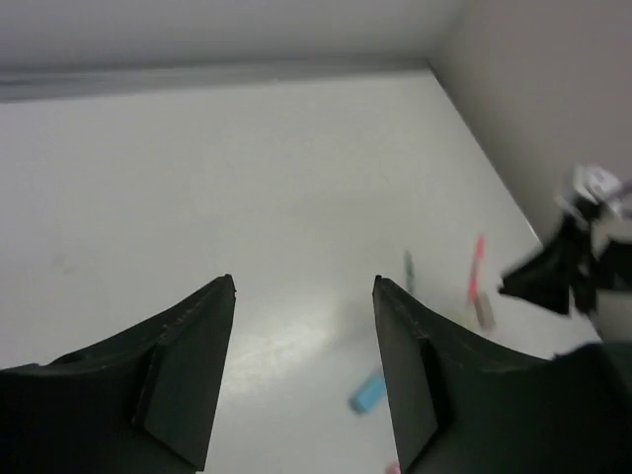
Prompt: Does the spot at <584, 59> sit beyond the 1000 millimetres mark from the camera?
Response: no

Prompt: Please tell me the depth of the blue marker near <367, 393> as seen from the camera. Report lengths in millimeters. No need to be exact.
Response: 461 millimetres

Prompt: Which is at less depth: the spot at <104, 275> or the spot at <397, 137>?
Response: the spot at <104, 275>

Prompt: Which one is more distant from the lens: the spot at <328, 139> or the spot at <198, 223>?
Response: the spot at <328, 139>

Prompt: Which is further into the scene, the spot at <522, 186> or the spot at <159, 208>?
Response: the spot at <522, 186>

